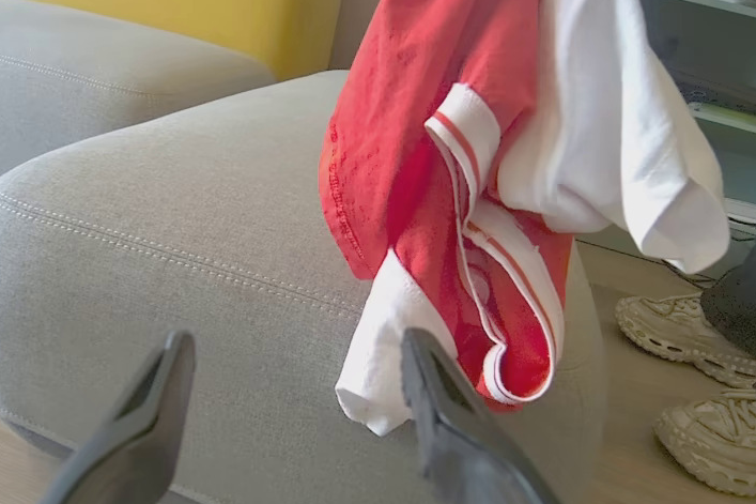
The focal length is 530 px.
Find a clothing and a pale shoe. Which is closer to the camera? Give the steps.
Clothing: pixel (514, 138), depth: about 23.1 cm
Pale shoe: pixel (666, 325), depth: about 100.5 cm
Depths: 23.1 < 100.5
Closer to the camera: clothing
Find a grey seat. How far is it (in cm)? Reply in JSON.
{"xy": [149, 232], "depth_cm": 40.0}
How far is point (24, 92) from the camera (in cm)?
83.0
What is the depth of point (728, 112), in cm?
126.1
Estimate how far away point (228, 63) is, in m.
1.03
